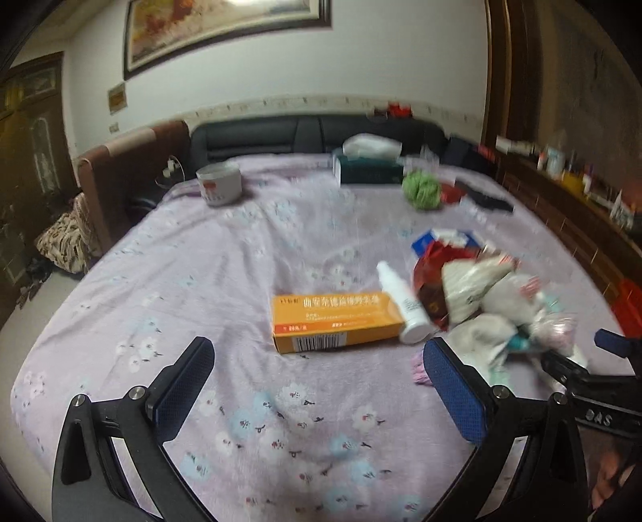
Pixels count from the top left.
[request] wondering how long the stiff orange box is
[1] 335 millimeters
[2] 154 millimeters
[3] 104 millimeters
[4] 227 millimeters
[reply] 3
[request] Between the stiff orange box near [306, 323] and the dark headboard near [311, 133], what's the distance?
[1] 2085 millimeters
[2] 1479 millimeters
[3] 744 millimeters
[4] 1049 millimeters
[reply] 2
